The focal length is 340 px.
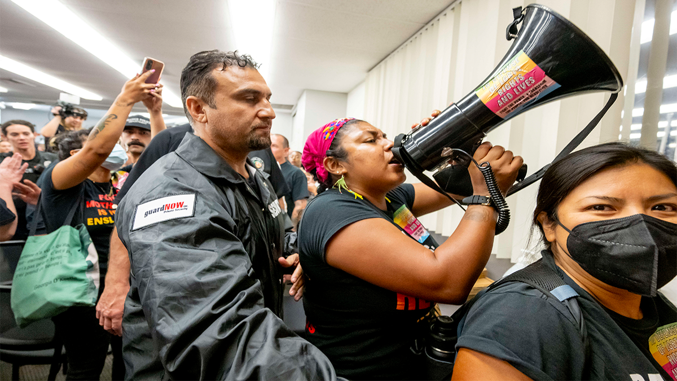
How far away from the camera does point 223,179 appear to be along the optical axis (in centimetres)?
100

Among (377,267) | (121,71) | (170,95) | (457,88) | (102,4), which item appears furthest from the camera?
(170,95)

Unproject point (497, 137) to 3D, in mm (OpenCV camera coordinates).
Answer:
(1002, -333, 2121)

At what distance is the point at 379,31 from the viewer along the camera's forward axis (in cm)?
338

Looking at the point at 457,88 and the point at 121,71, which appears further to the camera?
the point at 121,71

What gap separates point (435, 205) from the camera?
163 centimetres

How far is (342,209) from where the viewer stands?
1.01 m

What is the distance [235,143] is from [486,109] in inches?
30.2

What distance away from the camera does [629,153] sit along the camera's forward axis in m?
0.81

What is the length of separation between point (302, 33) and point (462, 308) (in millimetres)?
3348

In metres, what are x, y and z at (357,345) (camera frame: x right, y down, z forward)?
(0.06, 0.47, 1.03)

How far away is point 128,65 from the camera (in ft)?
17.0

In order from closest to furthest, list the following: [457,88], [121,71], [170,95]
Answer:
[457,88] < [121,71] < [170,95]

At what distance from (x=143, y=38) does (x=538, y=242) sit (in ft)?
15.1

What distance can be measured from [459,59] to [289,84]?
3.92 metres

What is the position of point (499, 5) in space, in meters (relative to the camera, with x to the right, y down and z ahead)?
(1.03, -1.18, 2.16)

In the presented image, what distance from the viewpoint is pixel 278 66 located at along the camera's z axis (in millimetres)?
4945

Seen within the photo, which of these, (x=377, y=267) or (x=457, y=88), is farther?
(x=457, y=88)

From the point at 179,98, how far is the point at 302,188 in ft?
18.9

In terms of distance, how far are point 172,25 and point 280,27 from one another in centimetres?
116

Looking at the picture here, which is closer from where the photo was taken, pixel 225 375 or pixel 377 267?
pixel 225 375

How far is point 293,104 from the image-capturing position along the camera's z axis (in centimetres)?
789

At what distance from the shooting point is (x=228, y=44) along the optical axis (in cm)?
402
